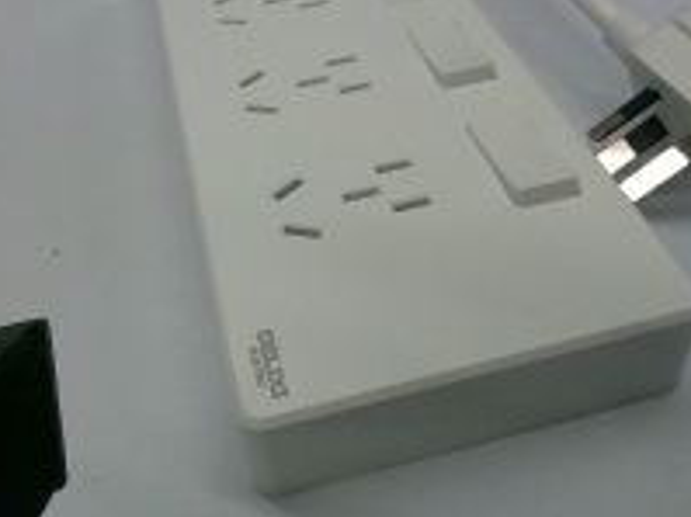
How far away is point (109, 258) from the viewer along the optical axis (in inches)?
7.38

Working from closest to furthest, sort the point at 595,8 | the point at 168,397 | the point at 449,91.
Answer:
the point at 168,397, the point at 449,91, the point at 595,8

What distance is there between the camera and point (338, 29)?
0.21 meters

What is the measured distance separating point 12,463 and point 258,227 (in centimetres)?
8.3

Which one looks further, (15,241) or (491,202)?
(15,241)

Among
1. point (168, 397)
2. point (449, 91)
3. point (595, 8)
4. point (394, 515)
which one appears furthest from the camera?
point (595, 8)

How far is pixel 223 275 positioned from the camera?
0.15 m

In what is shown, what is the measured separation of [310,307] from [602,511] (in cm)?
6.4

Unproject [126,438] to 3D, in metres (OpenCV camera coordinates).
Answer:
(-0.045, 0.037, 0.152)

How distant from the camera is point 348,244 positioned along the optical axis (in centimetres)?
15.0

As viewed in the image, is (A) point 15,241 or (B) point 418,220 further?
(A) point 15,241

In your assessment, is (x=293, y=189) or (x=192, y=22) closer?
(x=293, y=189)

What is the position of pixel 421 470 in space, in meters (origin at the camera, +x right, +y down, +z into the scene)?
(0.014, 0.040, 0.143)

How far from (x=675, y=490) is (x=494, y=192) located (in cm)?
6.6

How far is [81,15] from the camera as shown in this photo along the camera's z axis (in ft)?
0.90

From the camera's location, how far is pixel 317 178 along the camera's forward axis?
16.5 cm

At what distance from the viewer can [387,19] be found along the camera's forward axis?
208mm

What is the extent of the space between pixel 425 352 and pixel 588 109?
117mm

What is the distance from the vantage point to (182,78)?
0.648 ft

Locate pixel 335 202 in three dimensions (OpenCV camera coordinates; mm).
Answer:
(-2, -11, 159)

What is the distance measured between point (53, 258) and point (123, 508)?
0.245ft

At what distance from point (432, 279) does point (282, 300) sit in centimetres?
2.8

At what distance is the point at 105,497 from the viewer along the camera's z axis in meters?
0.14
